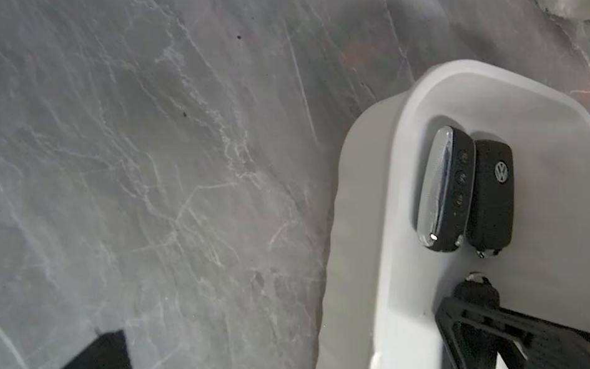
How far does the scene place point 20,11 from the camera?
167mm

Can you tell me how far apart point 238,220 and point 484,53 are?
7.83 inches

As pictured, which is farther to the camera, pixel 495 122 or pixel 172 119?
pixel 495 122

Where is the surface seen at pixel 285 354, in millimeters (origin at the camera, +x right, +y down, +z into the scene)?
(-3, 75, 219)

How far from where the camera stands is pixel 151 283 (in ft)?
0.63

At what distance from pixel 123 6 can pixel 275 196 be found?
0.346 ft

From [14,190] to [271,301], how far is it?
115mm

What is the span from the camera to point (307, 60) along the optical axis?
0.710 ft

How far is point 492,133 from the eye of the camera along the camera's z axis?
0.25m

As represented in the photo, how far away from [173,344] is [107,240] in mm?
51

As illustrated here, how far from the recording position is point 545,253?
23.9 centimetres

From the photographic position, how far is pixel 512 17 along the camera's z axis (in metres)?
0.28

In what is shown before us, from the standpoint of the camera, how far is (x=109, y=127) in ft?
0.59

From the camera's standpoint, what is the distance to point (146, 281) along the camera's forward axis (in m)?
0.19

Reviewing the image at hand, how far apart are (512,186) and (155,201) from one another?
20.3 cm

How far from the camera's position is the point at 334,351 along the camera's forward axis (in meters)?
0.20

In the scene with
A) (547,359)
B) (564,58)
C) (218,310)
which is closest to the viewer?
(547,359)

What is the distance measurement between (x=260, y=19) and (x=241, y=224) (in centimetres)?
9.5

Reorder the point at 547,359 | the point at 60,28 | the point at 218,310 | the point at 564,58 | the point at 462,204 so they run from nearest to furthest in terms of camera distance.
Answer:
the point at 547,359, the point at 60,28, the point at 218,310, the point at 462,204, the point at 564,58

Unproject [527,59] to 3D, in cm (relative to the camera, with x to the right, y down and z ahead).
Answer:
(17.7, -8.8, 29.2)

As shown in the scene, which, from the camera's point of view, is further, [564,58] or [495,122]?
[564,58]

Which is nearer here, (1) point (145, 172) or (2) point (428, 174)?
(1) point (145, 172)

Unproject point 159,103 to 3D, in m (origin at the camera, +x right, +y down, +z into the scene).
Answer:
(-0.059, -0.034, 0.188)
